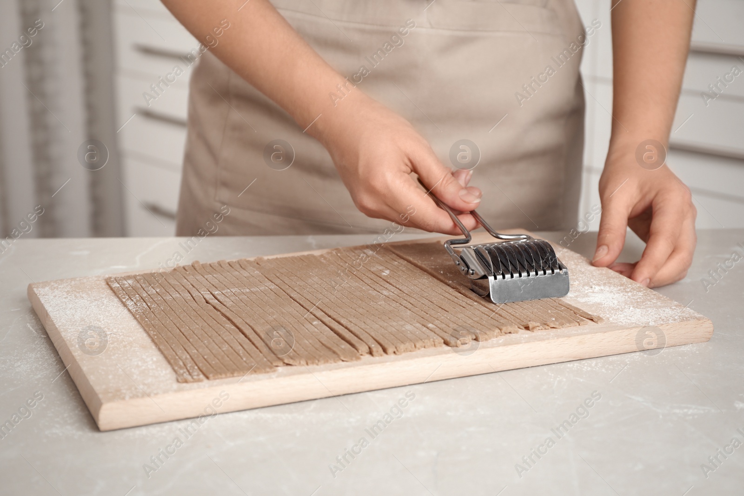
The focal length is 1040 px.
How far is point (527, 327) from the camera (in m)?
0.765
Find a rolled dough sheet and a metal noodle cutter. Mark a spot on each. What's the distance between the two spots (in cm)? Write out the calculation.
Rolled dough sheet: pixel (318, 309), depth ≈ 79.7 cm
Metal noodle cutter: pixel (508, 264), depth ≈ 81.5 cm
Gap in the image plane ≈ 15.2 cm
Depth gap = 81.5 − 79.7 = 1.8 cm
Total distance = √(gap in the image plane² + depth gap²) = √(15.2² + 1.8²) = 15.3 cm
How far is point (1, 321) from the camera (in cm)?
82.4
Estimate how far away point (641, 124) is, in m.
1.026
